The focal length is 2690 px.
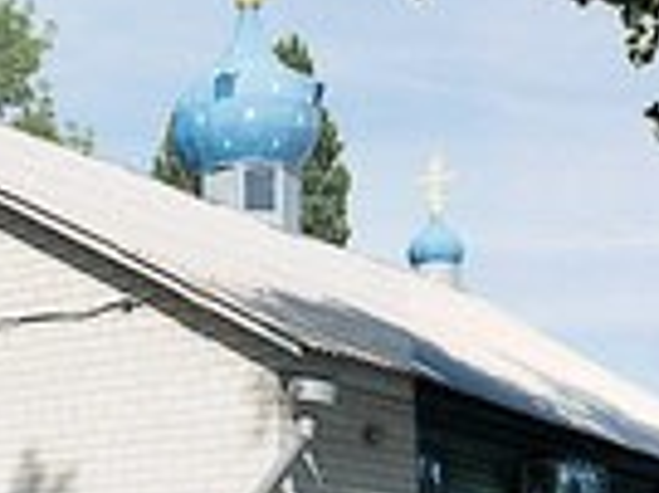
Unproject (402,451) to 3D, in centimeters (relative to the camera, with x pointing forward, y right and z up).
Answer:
(2076, 57, -158)

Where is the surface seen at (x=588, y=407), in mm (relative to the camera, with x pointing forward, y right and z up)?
(27620, 2669, -1664)

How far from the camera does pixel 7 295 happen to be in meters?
20.2

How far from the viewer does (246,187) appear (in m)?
29.8

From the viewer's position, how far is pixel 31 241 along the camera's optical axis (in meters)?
20.1

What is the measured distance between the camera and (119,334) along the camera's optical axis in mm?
19566

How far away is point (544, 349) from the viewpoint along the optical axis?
32.6 meters

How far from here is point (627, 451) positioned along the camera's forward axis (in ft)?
80.5

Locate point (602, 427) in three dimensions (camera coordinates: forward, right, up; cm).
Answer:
(2599, 265, -176)

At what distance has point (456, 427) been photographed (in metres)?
21.8

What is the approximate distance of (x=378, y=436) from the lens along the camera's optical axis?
2032 cm

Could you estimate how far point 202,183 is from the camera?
30.4 metres
